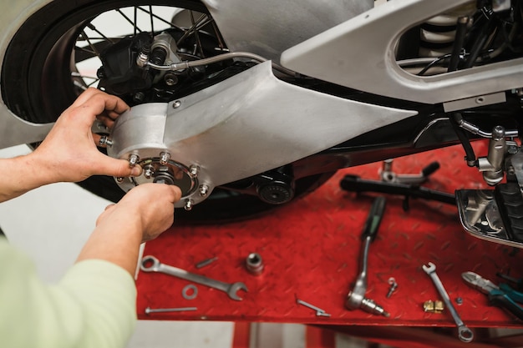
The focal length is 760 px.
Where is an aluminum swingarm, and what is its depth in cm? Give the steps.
Location: (238, 132)
Opposite edges: (108, 152), (416, 112)
Span in the image = sqrt((416 - 108)^2 + (152 - 112)^2) = 311 px
Real span: about 49.0 cm
Depth = focal length * real span / span in the image = 760 * 49.0 / 311 = 119.7 cm
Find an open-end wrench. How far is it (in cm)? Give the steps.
Location: (191, 277)
Opposite edges: (141, 261), (246, 290)
Span in the image = sqrt((246 - 141)^2 + (290 - 261)^2) = 109 px
Real span: about 21.2 cm
Depth = focal length * real span / span in the image = 760 * 21.2 / 109 = 147.8 cm
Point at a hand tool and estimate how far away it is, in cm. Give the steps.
Location: (362, 279)
Opposite edges: (361, 308), (377, 197)
Span in the image = sqrt((377 - 361)^2 + (308 - 197)^2) = 112 px
Real span: about 20.9 cm
Depth = focal length * real span / span in the image = 760 * 20.9 / 112 = 141.8 cm
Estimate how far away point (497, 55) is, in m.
1.16
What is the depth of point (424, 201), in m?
1.58
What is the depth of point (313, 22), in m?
1.16
